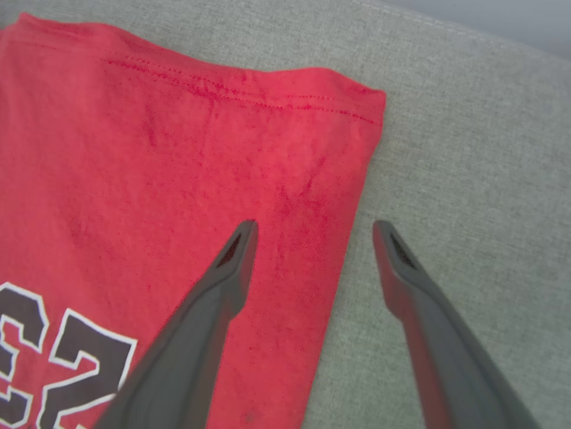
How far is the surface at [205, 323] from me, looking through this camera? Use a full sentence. Measured from the camera, the surface at [205, 323] is 0.073 m away.
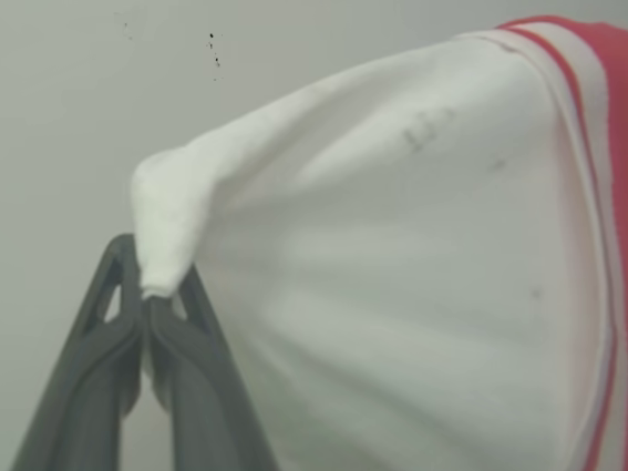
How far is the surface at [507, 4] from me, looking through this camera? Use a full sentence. Measured from the camera, the surface at [507, 4] is 0.653 m away.
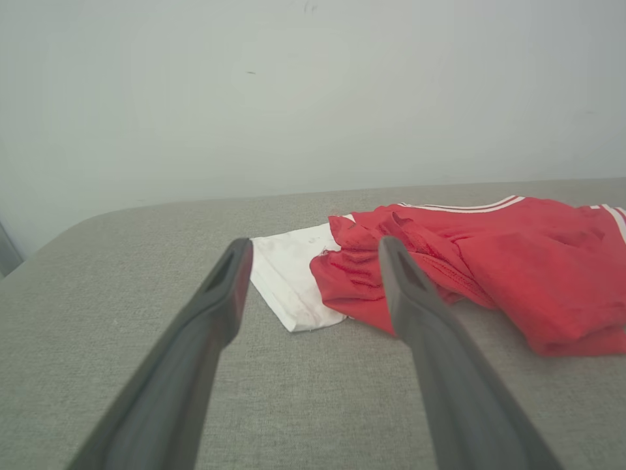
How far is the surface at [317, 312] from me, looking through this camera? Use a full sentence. Measured from the camera, the surface at [317, 312] is 0.260 m away.
